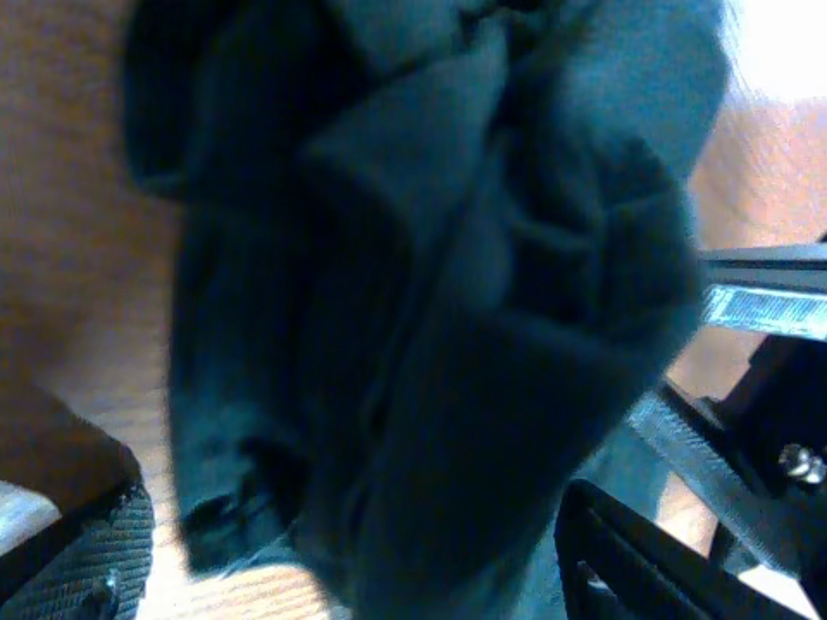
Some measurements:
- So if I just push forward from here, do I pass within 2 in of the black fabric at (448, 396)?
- Yep.
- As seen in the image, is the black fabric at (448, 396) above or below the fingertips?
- Above.
